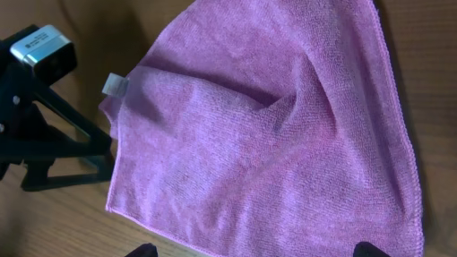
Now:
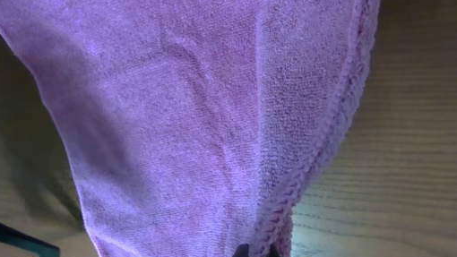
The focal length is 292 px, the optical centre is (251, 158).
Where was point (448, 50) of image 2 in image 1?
out of view
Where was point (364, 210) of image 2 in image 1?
[423, 133]
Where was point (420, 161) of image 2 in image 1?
out of view
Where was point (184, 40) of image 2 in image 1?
out of view
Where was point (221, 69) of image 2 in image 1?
out of view
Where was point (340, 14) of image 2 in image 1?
out of view
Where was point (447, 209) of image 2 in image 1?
out of view
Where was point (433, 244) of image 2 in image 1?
out of view
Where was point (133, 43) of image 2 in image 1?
out of view
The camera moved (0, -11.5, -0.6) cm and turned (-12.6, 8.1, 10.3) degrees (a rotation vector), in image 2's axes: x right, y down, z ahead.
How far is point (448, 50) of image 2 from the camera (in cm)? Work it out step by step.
In image 1: out of view, so can't triangulate
Estimated depth ≈ 17.2 cm
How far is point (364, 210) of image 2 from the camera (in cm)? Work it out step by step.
In image 1: (423, 133)
Lens distortion: small
Without the rotation = (423, 133) rotated by (12.6, -8.1, -10.3) degrees = (366, 43)
Parallax in y = 43 - 210 = -167 px
Pixels from centre = 43 - 158 = -115 px
Depth = (focal length * move down - pixels from centre * move ahead) / parallax = (292 * (-11.5) - (-115) * (-0.6)) / (-167) = (-3358 - 69) / (-167) = -3427 / (-167) = 20.5 cm
